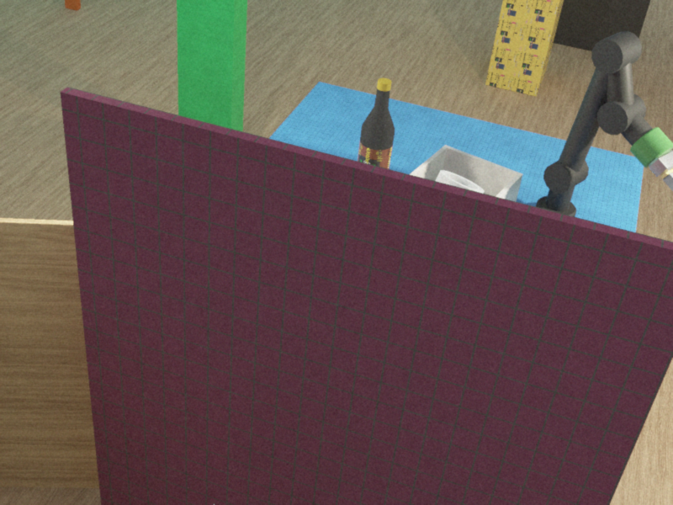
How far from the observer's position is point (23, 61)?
12.948 ft

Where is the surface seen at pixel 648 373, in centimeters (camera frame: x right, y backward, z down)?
(44.4, -126.9, 17.2)

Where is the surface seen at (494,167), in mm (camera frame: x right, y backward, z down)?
(364, -2055, -195)

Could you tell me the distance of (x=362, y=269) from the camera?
1.34m

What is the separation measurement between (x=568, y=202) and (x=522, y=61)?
216.3 cm

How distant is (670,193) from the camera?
3.54 m

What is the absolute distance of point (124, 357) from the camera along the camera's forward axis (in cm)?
163.0

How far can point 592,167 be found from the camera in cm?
233.5

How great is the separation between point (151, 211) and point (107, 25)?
3218 millimetres

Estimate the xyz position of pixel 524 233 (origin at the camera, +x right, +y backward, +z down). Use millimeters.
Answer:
(256, -1212, -26)

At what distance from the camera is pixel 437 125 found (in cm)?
244.5

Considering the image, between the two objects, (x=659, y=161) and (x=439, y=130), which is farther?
(x=439, y=130)

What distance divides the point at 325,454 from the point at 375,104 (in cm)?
78.9

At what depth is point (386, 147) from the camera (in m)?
2.00

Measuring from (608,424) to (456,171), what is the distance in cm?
90.4

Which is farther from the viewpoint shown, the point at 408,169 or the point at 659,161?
the point at 408,169

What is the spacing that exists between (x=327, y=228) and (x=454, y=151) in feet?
2.79

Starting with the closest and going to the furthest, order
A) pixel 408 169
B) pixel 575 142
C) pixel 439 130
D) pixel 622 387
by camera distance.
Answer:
1. pixel 622 387
2. pixel 575 142
3. pixel 408 169
4. pixel 439 130

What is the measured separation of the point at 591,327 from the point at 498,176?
2.785 ft

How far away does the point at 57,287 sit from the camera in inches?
70.01

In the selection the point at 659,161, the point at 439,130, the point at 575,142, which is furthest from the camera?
the point at 439,130

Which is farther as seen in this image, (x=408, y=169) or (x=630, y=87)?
(x=408, y=169)

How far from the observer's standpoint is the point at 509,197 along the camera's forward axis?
6.589 feet
